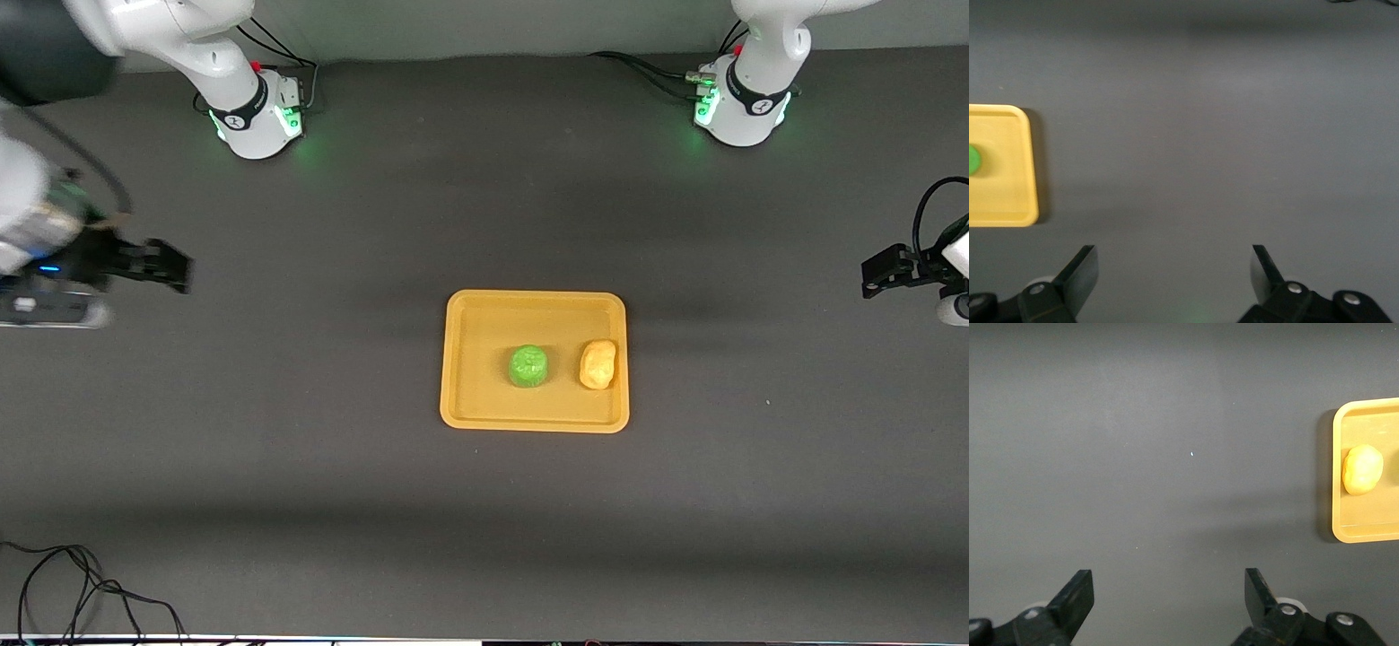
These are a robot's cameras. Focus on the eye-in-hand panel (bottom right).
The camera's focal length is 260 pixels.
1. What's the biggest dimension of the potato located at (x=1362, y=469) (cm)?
9.0
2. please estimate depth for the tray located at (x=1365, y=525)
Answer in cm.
51.6
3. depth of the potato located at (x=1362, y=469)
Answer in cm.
45.2
